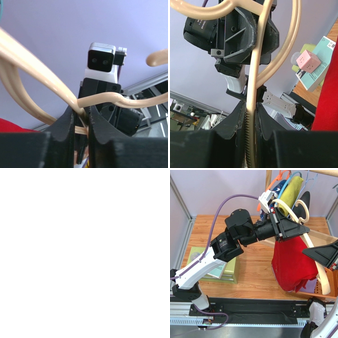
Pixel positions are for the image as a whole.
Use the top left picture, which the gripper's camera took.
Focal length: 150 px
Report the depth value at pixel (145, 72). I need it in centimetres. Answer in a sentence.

The z-distance from the camera to pixel (145, 72) is 67.1 centimetres.

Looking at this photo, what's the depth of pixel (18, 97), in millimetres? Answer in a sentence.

Pixel (18, 97) is at a depth of 95 millimetres.

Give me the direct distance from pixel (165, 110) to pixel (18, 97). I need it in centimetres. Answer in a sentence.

As the crow flies, pixel (165, 110) to pixel (18, 97) is 501.5 centimetres.

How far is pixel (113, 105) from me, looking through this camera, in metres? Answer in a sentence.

The distance from the camera to pixel (113, 105) is 0.217 metres.

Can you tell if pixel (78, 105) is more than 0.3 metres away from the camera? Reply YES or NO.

NO

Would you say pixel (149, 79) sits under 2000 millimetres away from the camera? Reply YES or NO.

YES

